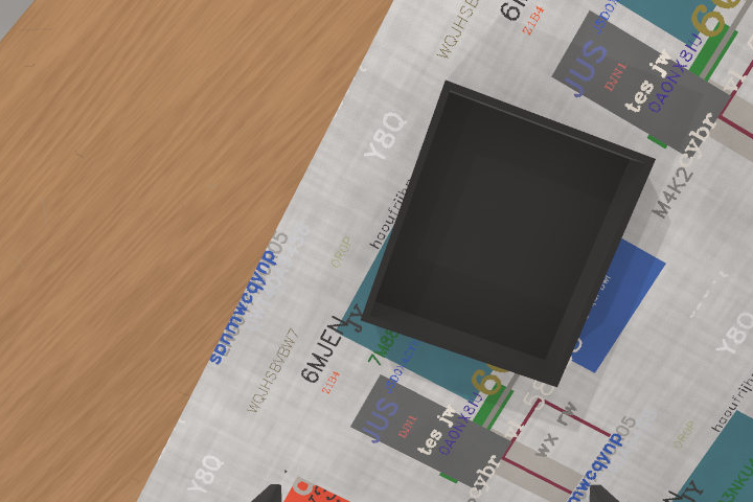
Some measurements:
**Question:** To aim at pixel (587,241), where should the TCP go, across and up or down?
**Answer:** 8.6 cm right / 2.0 cm up.

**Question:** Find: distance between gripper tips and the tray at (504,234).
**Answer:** 21.9 cm.

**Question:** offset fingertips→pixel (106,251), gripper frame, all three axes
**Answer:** 19.0 cm left / 1.4 cm up / 21.7 cm forward.

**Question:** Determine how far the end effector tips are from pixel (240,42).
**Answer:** 27.6 cm.

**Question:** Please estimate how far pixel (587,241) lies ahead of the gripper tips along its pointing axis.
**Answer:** 21.5 cm.

